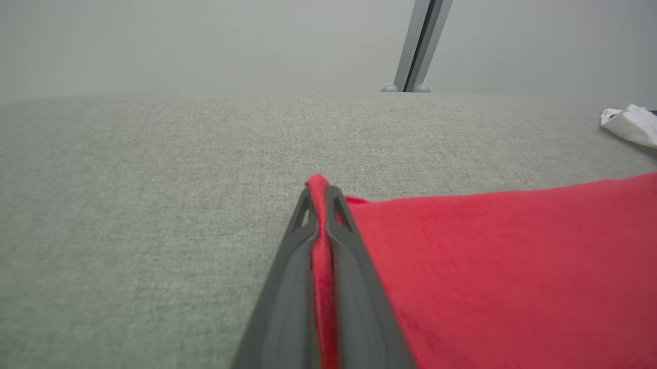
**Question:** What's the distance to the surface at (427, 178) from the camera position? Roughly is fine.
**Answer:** 15 centimeters

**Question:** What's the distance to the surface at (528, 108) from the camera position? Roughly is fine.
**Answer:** 23 centimeters

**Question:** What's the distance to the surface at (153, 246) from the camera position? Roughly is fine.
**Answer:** 11 centimeters

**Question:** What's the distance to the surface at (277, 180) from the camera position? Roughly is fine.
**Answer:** 14 centimeters

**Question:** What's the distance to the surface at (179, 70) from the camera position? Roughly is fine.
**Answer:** 46 centimeters

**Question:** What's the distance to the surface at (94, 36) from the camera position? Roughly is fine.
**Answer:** 40 centimeters

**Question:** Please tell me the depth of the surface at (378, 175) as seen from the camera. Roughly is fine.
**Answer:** 15 centimeters

